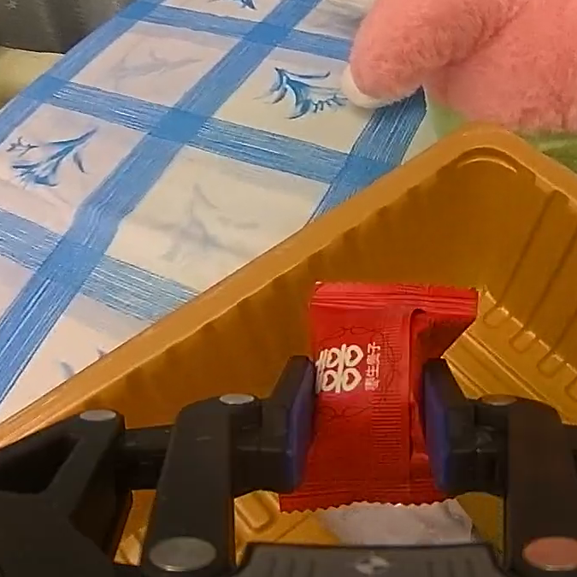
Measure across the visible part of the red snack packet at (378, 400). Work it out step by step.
True size ≈ 5.4 cm
Edge pixels: (362, 500), (397, 284)
Apparent size = sqrt((397 - 362)^2 + (500 - 284)^2) = 219 px
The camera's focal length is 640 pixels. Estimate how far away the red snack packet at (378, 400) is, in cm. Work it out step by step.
Depth = focal length * true size / apparent size = 640 * 5.4 / 219 = 15.8 cm
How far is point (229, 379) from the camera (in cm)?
21.2
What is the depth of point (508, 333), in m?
0.268
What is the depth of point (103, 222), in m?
0.311
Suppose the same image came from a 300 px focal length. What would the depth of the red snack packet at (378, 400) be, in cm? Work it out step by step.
Depth = focal length * true size / apparent size = 300 * 5.4 / 219 = 7.4 cm
